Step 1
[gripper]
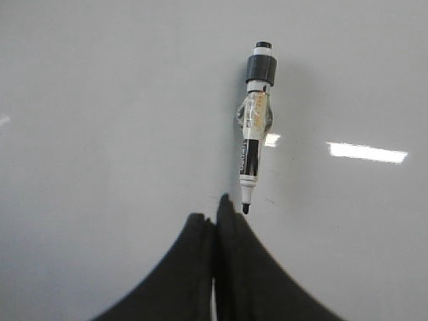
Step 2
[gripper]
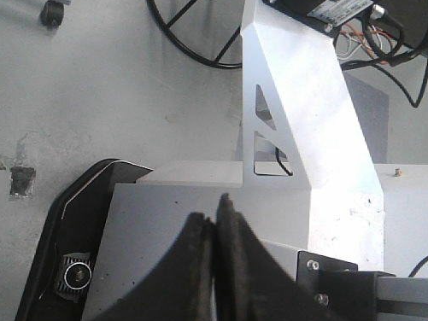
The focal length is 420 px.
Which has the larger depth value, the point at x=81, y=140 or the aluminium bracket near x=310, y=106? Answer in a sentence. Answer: For the point at x=81, y=140 versus the aluminium bracket near x=310, y=106, the deeper object is the point at x=81, y=140.
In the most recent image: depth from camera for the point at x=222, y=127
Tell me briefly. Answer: The depth at the point at x=222, y=127 is 133.7cm.
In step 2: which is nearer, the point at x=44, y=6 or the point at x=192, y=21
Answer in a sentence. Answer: Looking at the point at x=44, y=6 and the point at x=192, y=21, what sits nearer the lens is the point at x=44, y=6.
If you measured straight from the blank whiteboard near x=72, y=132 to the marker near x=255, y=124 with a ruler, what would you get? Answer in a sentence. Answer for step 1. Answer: Measured point to point, the blank whiteboard near x=72, y=132 and the marker near x=255, y=124 are 15.7cm apart.
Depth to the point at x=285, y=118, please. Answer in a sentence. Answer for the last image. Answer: Relative to the camera, the point at x=285, y=118 sits at a depth of 46.6cm.
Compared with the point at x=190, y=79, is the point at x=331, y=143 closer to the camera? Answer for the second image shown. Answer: Yep
